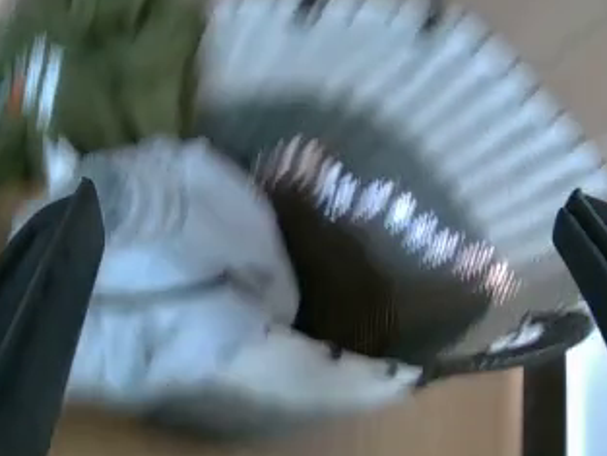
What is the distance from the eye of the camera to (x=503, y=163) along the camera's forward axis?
0.668 m

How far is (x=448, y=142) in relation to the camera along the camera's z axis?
69.3 cm

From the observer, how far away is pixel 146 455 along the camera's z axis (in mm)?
714

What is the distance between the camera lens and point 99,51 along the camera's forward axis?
38.6 centimetres

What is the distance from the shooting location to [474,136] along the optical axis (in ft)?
2.214

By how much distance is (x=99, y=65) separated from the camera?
390mm

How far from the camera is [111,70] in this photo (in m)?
0.397

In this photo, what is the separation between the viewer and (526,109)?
626 mm

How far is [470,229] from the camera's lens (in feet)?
2.361

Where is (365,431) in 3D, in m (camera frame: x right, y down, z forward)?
(0.084, 0.280, 0.862)
